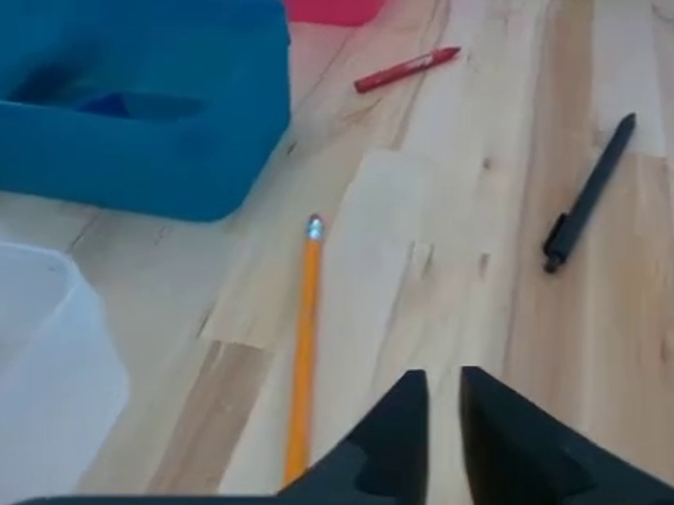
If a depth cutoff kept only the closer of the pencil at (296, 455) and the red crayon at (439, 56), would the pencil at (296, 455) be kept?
yes

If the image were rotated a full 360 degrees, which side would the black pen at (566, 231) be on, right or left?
right

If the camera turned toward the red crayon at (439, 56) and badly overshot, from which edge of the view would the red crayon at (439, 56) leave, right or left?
left

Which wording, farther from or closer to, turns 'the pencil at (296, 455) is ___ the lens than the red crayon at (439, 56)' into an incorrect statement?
farther from

